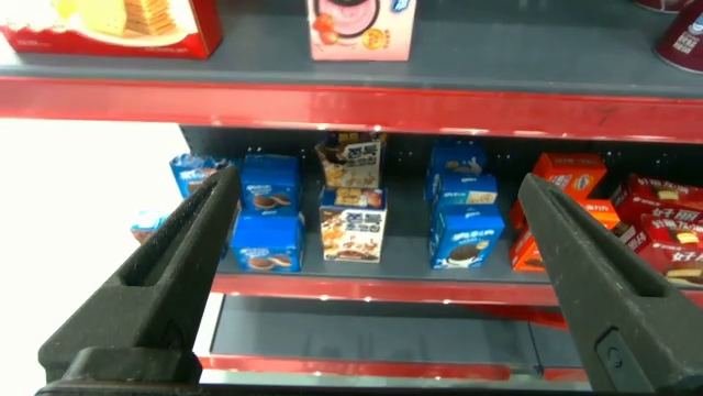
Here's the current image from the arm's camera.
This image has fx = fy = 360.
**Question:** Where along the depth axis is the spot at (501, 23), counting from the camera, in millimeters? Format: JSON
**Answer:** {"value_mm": 410}

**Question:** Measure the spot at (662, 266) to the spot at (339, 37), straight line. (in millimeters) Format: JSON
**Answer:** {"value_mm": 672}

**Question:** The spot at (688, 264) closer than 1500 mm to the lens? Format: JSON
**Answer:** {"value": true}

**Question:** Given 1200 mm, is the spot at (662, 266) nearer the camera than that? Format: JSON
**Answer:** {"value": true}

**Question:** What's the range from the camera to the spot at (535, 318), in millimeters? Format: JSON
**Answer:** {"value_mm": 1017}

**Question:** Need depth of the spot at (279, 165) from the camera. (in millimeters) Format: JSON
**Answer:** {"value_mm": 695}

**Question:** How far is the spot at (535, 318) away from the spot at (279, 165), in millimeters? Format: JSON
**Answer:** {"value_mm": 841}

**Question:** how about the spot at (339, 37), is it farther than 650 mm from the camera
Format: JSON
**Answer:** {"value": false}

